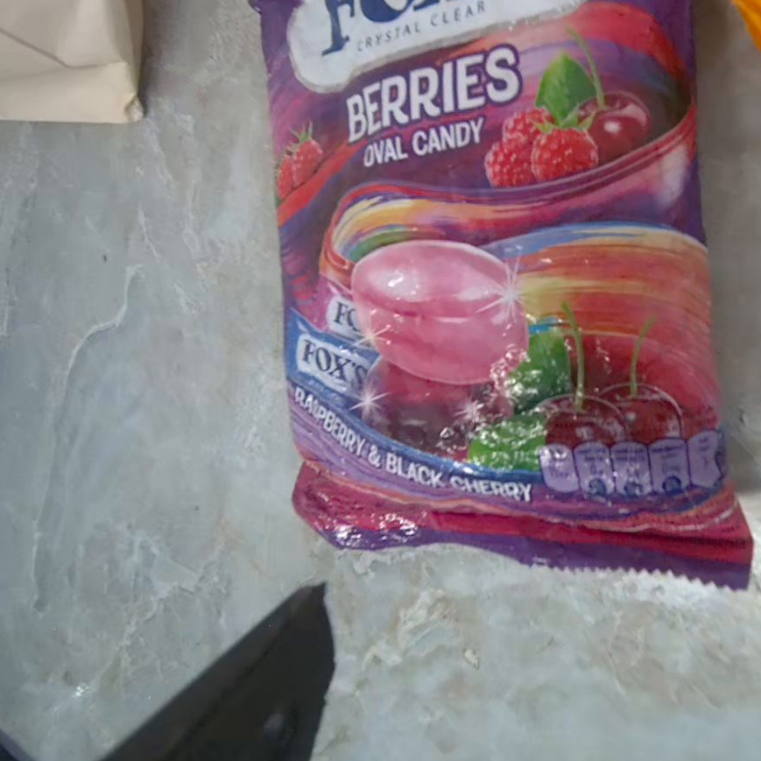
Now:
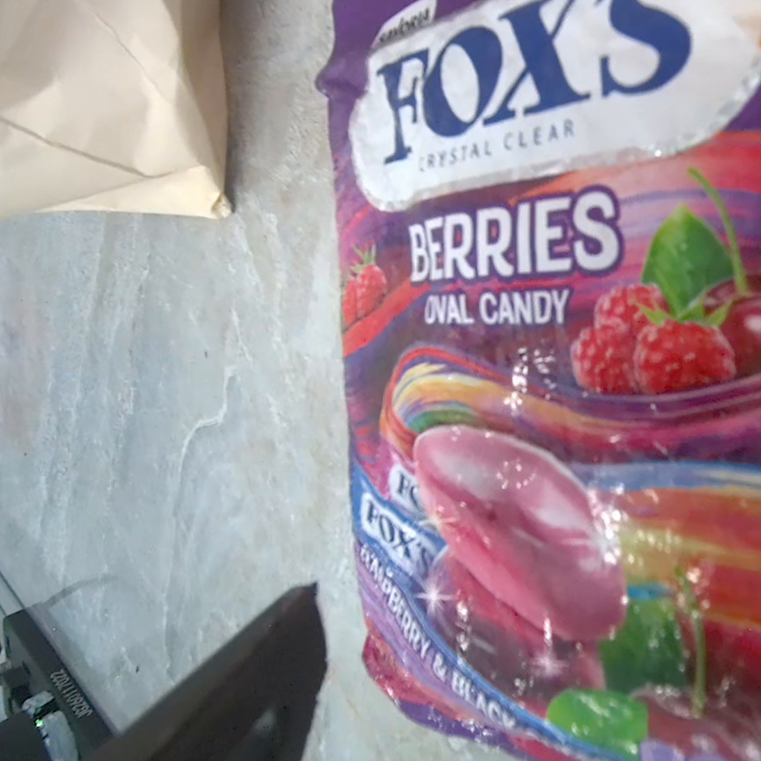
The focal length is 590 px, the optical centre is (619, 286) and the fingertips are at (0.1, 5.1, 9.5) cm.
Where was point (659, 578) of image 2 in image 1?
[551, 313]
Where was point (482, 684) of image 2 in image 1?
[413, 454]
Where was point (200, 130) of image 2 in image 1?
[124, 27]
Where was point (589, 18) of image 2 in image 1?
out of view
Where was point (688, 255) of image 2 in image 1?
[566, 84]
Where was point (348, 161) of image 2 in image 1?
[285, 58]
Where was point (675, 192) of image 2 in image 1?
[557, 43]
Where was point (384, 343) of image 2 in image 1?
[321, 199]
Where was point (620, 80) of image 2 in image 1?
out of view
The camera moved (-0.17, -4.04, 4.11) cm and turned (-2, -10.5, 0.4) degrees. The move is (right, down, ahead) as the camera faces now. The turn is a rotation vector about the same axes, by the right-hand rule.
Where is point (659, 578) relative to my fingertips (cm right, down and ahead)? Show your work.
Match in image 1: (551, 313)
Lens distortion: small
Without the rotation = (551, 313) rotated by (2, 10.5, -0.4) degrees = (660, 292)
Disparity in y = 292 - 578 = -286 px
Pixels from centre = 292 - 286 = 6 px
Depth = (focal length × move down - pixels from centre × move ahead) / disparity = (590 × (-4.04) - 6 × 4.11) / (-286) = (-2383.6 - 24.66) / (-286) = -2408.26 / (-286) = 8.4 cm
Right of the camera ≈ 0.6 cm
Down from the camera ≈ 3.9 cm
Offset = (right, down, depth) - fingertips = (0.6, 3.9, 8.4) - (0.1, 5.1, 9.5) = (0.5, -1.2, -1.1) cm
Would the fingertips close on that exact spot? maybe
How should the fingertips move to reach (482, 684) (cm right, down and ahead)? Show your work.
Match in image 1: (413, 454)
Lens distortion: small
Without the rotation = (413, 454) rotated by (2, 10.5, -0.4) degrees = (531, 426)
Disparity in y = 426 - 684 = -258 px
Pixels from centre = 426 - 286 = 140 px
Depth = (focal length × move down - pixels from centre × move ahead) / disparity = (590 × (-4.04) - 140 × 4.11) / (-258) = (-2383.6 - 575.4) / (-258) = -2959 / (-258) = 11.5 cm
Right of the camera ≈ -2.7 cm
Down from the camera ≈ 7.3 cm
Offset = (right, down, depth) - fingertips = (-2.7, 7.3, 11.5) - (0.1, 5.1, 9.5) = (-2.8, 2.2, 2.0) cm
Would the fingertips close on that exact spot? no
